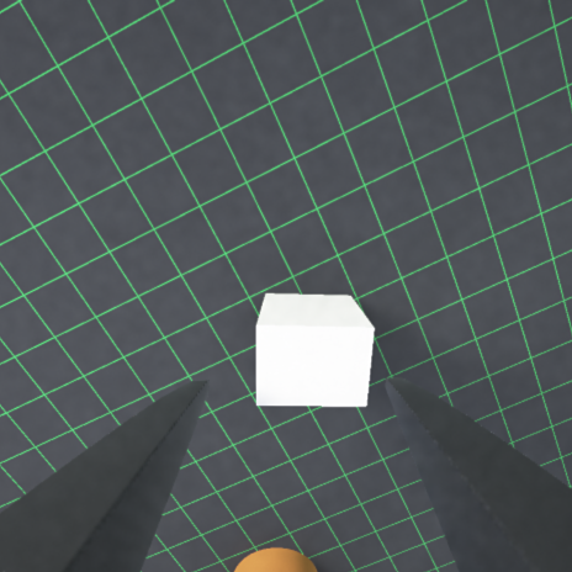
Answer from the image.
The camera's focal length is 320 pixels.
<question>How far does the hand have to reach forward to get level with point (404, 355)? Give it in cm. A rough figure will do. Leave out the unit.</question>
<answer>5</answer>
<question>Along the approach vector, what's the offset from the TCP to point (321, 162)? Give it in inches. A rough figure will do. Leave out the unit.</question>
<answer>2</answer>
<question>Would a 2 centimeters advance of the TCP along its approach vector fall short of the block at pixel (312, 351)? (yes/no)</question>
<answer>no</answer>
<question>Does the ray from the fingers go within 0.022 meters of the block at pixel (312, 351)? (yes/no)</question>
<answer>yes</answer>
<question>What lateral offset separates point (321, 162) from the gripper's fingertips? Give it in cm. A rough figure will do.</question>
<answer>right: 1</answer>
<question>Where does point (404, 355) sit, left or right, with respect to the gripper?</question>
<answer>right</answer>
